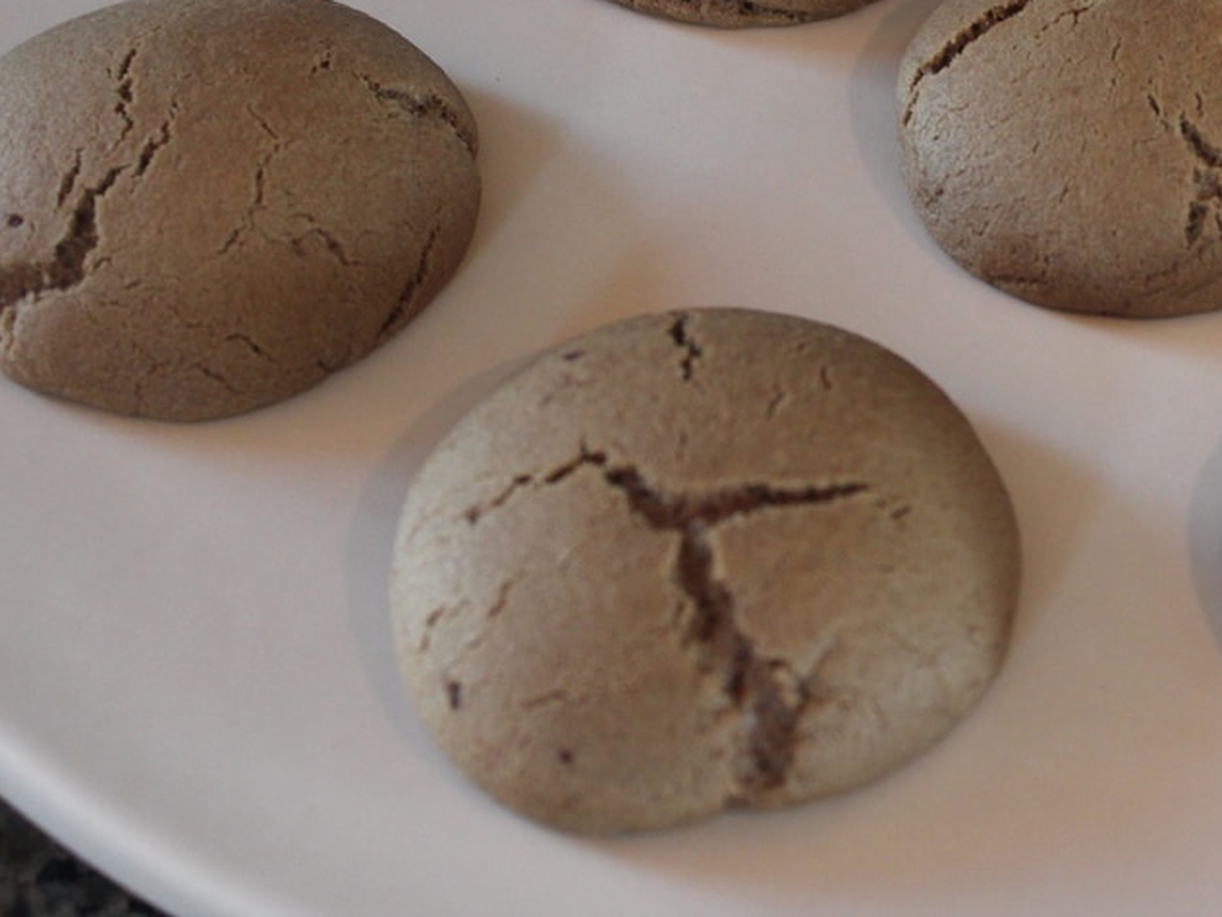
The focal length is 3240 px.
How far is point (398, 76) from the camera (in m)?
0.326
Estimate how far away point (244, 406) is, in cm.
31.0
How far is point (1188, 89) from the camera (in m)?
0.320
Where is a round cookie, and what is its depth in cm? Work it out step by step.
Location: (701, 570)
Opposite edges: (394, 636), (1010, 510)
Apparent size = sqrt((1010 - 394)^2 + (636 - 510)^2) = 629 px
Actual size ≈ 5.5 cm
Depth = focal length * actual size / apparent size = 3240 * 5.5 / 629 = 28.3 cm
